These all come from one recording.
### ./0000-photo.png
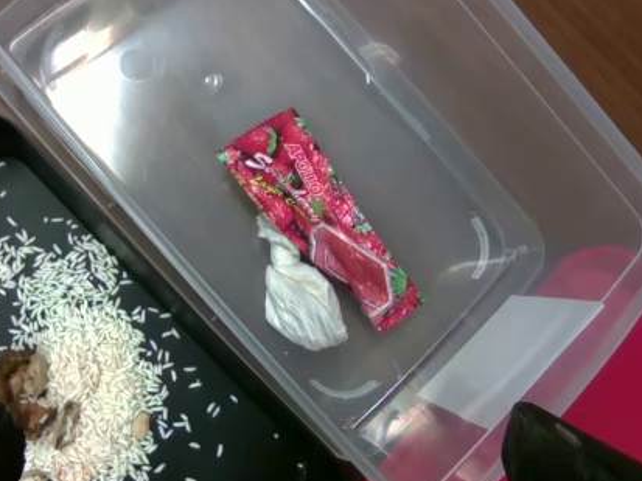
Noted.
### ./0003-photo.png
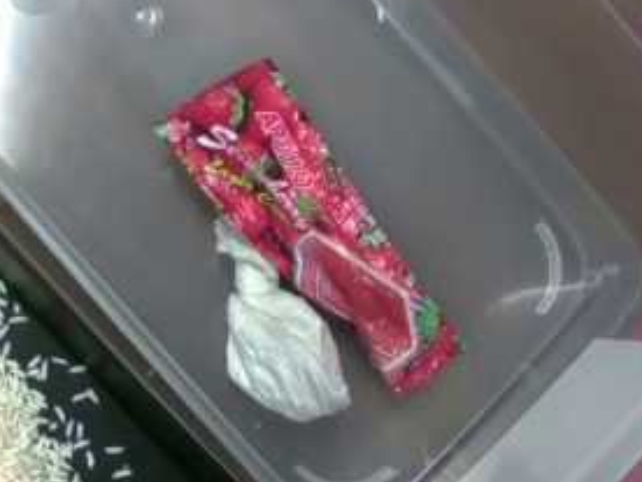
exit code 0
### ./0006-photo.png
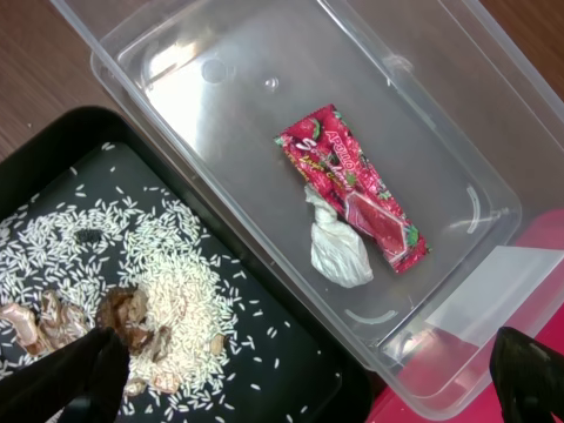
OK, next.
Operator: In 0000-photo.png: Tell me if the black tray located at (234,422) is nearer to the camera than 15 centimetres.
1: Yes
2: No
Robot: 2
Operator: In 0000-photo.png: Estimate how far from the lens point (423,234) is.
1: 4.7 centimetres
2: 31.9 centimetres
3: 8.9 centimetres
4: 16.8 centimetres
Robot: 2
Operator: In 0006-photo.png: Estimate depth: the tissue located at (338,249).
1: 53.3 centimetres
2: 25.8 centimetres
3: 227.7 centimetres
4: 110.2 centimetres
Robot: 2
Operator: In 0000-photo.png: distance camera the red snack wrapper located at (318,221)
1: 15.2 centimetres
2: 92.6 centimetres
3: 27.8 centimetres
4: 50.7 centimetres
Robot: 3
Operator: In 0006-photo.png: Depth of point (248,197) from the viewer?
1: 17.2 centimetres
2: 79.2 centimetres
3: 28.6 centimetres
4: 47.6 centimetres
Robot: 3
